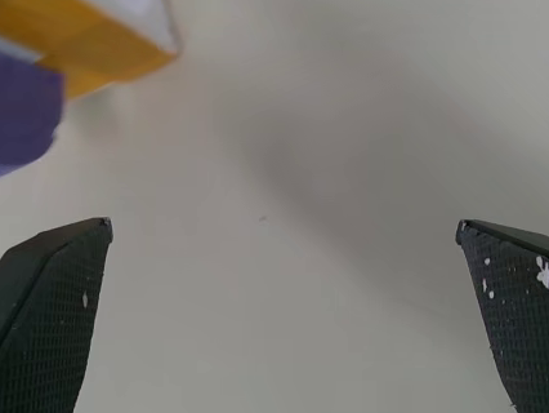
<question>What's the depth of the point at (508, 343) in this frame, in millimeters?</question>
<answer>89</answer>
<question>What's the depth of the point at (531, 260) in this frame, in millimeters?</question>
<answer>83</answer>
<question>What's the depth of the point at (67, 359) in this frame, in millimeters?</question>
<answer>77</answer>
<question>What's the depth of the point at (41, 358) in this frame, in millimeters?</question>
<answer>67</answer>
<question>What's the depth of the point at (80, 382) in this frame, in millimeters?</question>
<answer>83</answer>
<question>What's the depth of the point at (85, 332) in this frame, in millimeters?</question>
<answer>86</answer>
